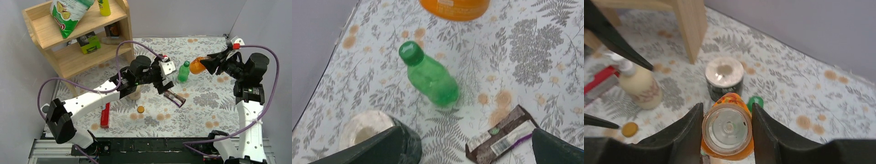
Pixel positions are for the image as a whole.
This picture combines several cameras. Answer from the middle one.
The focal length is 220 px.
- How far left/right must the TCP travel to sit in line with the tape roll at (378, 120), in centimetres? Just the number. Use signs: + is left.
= 14.0
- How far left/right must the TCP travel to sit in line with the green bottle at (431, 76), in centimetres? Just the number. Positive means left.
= 5.7
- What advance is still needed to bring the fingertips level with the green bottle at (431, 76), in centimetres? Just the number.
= 17.0
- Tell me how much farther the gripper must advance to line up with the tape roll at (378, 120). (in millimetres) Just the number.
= 120
